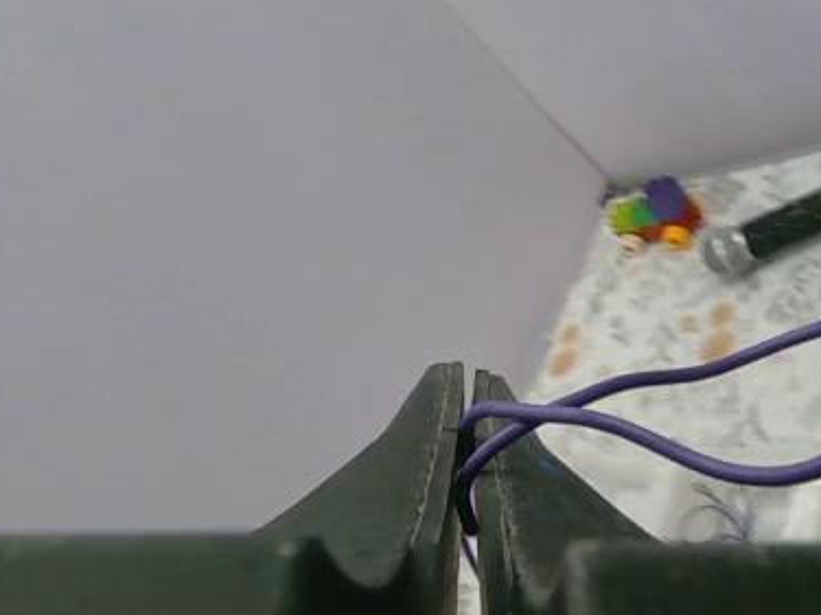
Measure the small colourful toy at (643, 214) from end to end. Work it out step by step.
True size ~ 10.7 cm
Edges: (609, 216), (701, 212)
Size in the image = sqrt((701 - 609)**2 + (216 - 212)**2) = 92 px
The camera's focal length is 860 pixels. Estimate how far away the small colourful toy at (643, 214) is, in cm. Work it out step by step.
Distance = focal length * true size / size in the image = 860 * 10.7 / 92 = 100.0 cm
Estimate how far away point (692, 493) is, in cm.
67.7
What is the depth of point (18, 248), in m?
0.682
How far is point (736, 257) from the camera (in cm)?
84.5
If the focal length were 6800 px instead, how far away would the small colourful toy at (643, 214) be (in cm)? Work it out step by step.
Distance = focal length * true size / size in the image = 6800 * 10.7 / 92 = 790.9 cm
